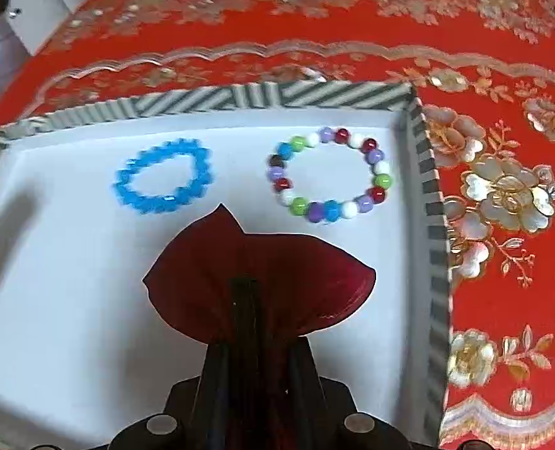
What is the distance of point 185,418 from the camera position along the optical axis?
0.08m

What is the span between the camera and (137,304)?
0.652ft

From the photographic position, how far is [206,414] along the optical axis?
0.07m

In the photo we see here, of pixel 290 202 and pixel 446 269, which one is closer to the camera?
pixel 446 269

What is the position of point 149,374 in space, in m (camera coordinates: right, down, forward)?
(-0.064, 0.075, 0.178)

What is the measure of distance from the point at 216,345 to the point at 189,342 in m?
0.09

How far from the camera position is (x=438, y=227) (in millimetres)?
163

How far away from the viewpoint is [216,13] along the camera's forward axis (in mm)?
359

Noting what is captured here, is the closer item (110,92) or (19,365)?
(19,365)

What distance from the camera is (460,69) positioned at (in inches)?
10.36

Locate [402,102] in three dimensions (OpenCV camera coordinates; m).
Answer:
(0.074, -0.072, 0.213)

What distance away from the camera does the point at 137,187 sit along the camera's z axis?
24.1 cm

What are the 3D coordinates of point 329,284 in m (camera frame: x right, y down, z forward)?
(0.016, 0.018, 0.120)

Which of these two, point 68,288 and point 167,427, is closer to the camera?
point 167,427

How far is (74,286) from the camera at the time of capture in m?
0.21

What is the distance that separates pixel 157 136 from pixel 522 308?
0.25 m

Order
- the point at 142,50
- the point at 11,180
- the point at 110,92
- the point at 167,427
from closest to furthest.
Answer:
the point at 167,427, the point at 11,180, the point at 110,92, the point at 142,50

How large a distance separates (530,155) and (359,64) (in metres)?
0.14

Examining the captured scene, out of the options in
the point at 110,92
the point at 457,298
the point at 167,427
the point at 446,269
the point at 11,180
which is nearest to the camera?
the point at 167,427

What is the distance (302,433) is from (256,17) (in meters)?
0.36

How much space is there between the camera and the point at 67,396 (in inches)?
6.93

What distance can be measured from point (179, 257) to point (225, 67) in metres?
0.22

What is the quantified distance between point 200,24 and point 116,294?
11.18 inches
